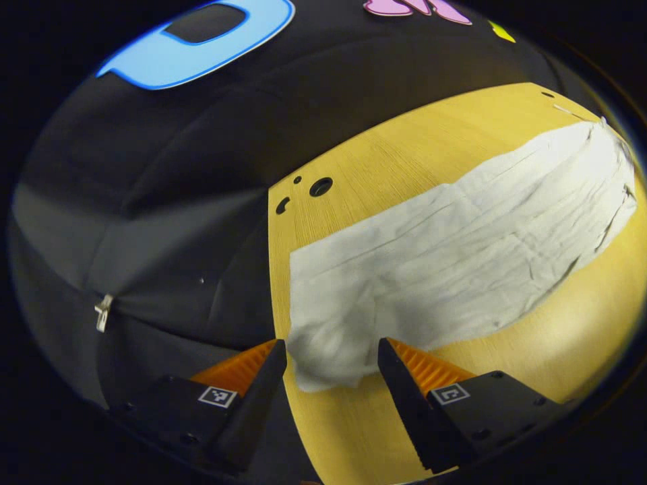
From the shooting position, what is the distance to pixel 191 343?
0.406 metres

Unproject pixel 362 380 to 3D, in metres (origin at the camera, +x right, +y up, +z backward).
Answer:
(0.040, -0.165, -0.182)

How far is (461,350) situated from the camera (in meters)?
0.150

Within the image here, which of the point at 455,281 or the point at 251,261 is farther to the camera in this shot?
the point at 251,261

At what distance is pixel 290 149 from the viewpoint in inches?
18.30

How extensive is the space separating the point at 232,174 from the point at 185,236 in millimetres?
200

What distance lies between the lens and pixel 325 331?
23.9 centimetres

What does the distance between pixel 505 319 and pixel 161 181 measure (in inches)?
23.14

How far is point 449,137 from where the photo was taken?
323mm

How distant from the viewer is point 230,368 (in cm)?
8.9

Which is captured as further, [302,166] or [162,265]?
[302,166]

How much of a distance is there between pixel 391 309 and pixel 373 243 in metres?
0.105

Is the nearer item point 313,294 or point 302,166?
point 313,294

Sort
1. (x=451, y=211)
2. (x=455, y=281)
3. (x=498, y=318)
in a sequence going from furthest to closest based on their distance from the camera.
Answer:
(x=451, y=211)
(x=455, y=281)
(x=498, y=318)

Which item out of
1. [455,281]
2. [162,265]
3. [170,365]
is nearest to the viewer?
[455,281]

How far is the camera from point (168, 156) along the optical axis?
0.301m

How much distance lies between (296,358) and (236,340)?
345mm

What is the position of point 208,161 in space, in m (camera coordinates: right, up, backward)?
(-0.242, 0.194, -0.378)

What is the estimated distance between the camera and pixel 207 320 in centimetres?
46.8

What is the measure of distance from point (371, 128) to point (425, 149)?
204mm

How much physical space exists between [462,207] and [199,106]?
1.473ft

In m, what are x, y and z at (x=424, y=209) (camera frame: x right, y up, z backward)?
(0.138, 0.052, -0.268)

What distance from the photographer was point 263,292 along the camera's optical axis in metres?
0.556
